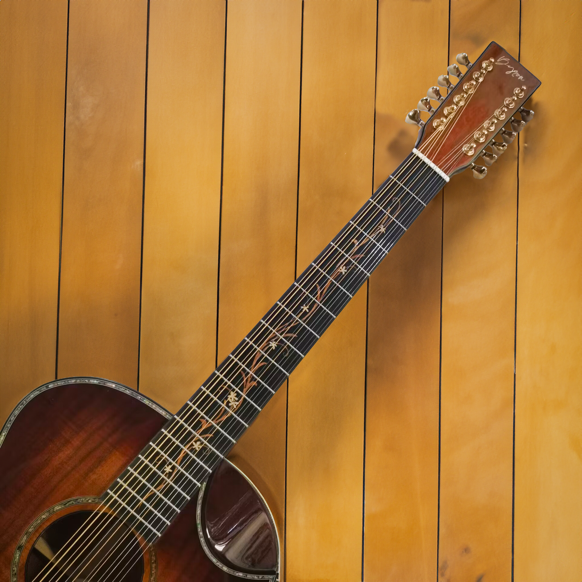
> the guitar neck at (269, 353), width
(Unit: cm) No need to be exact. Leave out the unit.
5
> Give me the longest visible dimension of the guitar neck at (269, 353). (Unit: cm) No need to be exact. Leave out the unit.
46
